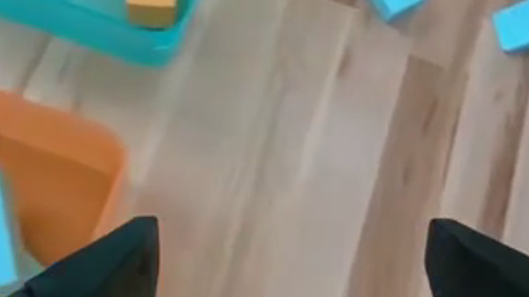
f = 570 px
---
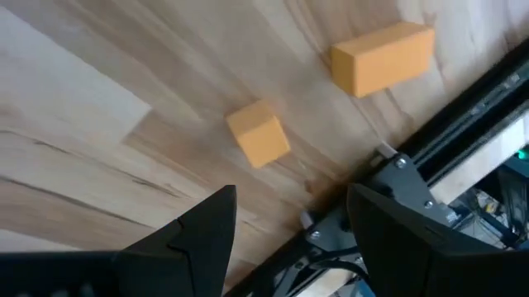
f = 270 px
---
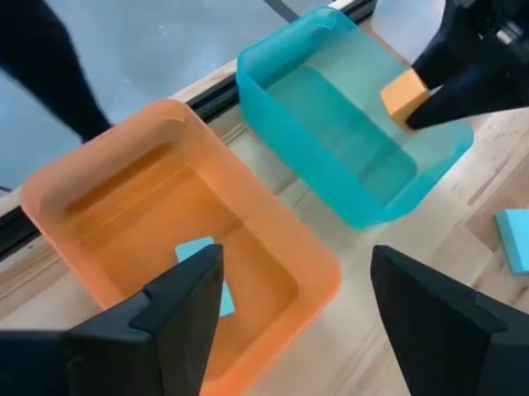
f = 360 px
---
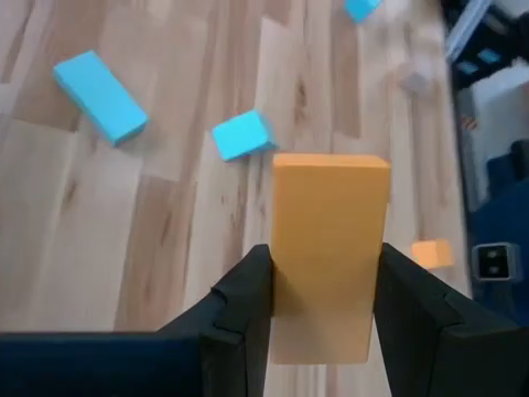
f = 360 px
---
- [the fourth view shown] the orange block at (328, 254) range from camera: 95mm
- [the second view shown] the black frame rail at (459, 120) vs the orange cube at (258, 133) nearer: the orange cube
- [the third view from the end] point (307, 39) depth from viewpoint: 181mm
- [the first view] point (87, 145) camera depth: 311mm
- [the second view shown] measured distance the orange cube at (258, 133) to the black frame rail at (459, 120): 209mm
